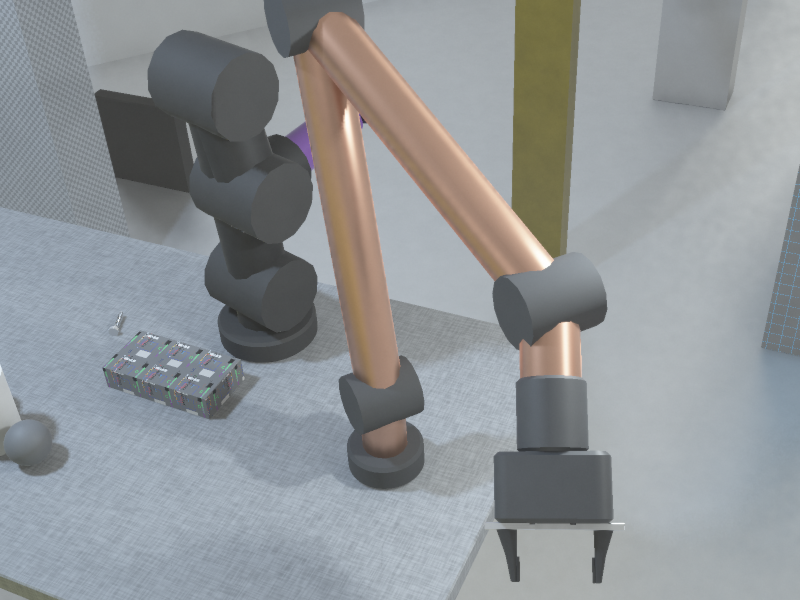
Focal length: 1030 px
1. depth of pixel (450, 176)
Approximately 0.93 m.
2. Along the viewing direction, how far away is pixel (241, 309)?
Approximately 1.39 m.
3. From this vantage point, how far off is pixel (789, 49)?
Approximately 3.86 m.
